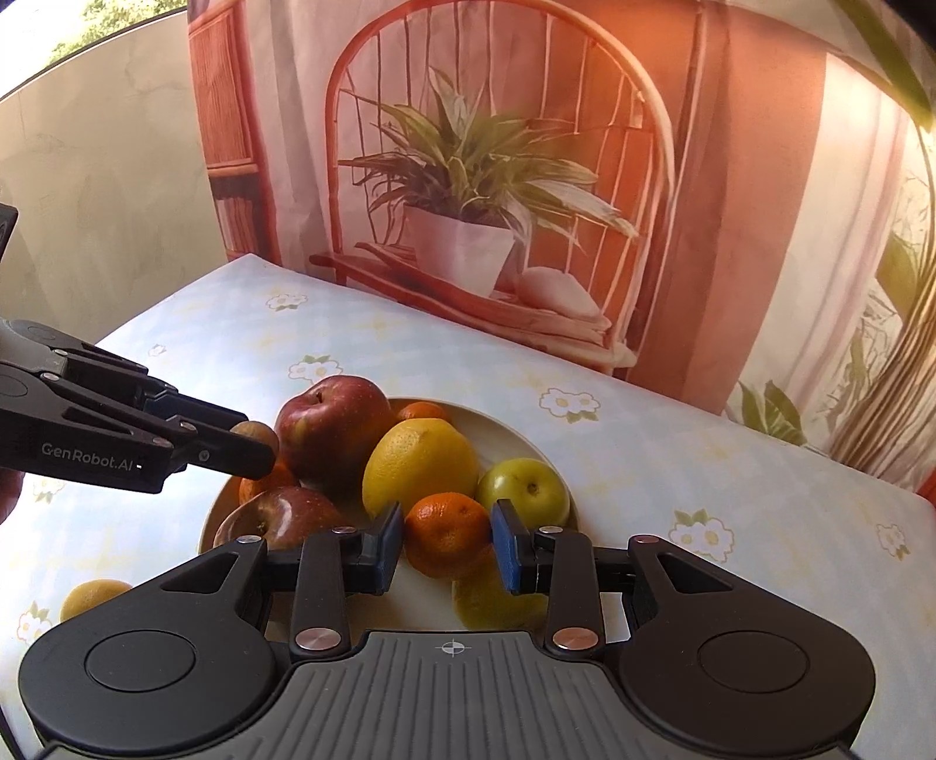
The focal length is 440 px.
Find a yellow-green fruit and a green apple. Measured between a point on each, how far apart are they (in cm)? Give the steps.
Yellow-green fruit: pixel (424, 458), depth: about 19.8 cm
Green apple: pixel (531, 484), depth: about 20.3 cm
Offset in the image plane: about 5.2 cm
Depth offset = 20.3 - 19.8 = 0.5 cm
Straight-line distance = sqrt(offset in the image plane^2 + depth offset^2) = sqrt(5.2^2 + 0.5^2) = 5.2 cm
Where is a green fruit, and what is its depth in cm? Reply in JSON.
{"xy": [485, 605], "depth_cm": 16.4}
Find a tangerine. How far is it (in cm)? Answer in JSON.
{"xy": [446, 531], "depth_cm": 13.3}
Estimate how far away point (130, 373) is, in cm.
17.2
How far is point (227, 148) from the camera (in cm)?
54.2
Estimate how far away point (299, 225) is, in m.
0.576
